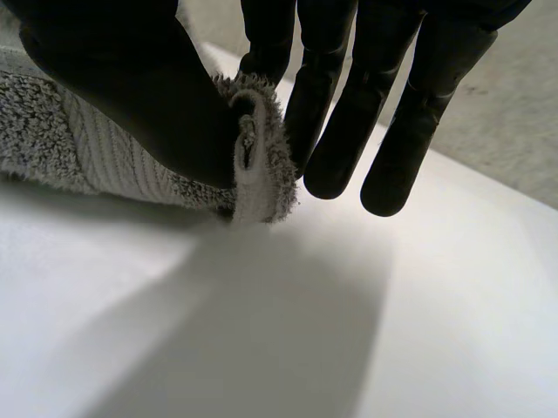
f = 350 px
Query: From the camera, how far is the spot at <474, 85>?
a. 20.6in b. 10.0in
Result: a. 20.6in
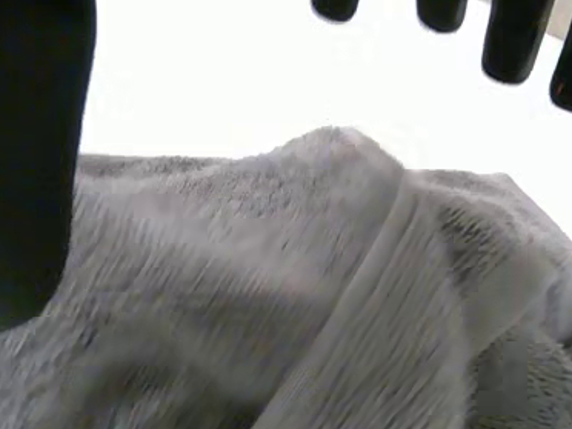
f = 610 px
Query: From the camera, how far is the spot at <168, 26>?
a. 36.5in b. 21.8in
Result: b. 21.8in
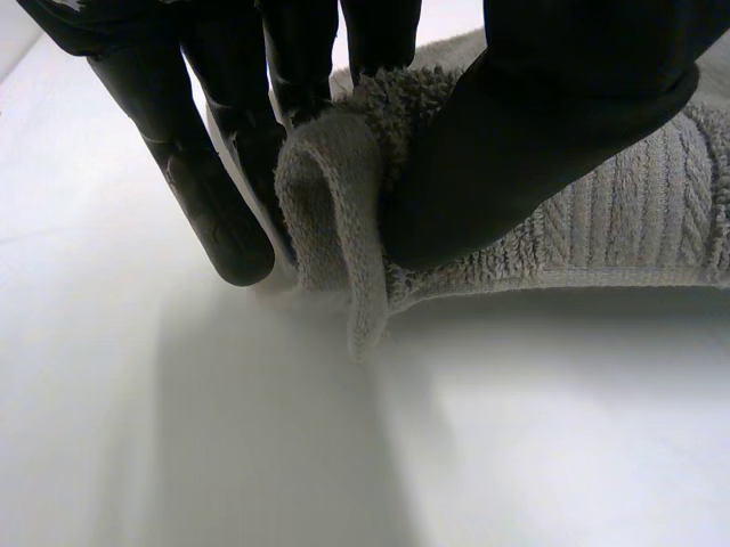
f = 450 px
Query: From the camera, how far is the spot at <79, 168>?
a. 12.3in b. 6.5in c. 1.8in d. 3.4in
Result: a. 12.3in
